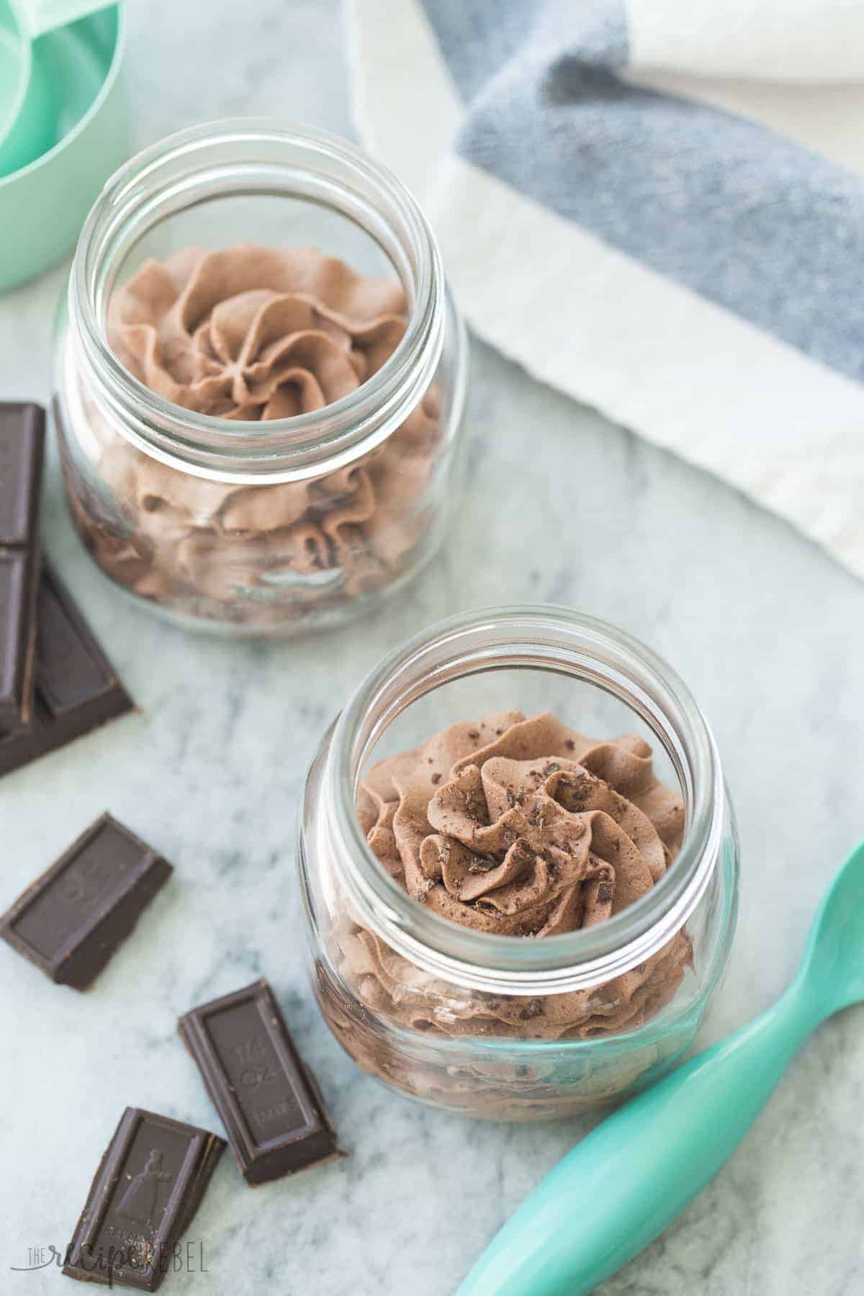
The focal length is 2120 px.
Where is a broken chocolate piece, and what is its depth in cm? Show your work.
Pixel: (258, 1085)
Endpoints: (219, 999), (297, 1168)
Span in the image = sqrt((297 - 219)^2 + (1168 - 999)^2) = 186 px
True span: about 3.6 cm
Depth = focal length * true span / span in the image = 2120 * 3.6 / 186 = 41.0 cm
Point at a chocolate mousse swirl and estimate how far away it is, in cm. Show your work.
Pixel: (257, 374)
Endpoints: (251, 620), (259, 246)
Span in the image = sqrt((259 - 251)^2 + (620 - 246)^2) = 374 px
True span: about 7.3 cm
Depth = focal length * true span / span in the image = 2120 * 7.3 / 374 = 41.4 cm
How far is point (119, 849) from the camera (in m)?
0.422
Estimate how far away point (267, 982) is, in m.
0.418
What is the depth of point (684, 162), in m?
0.457
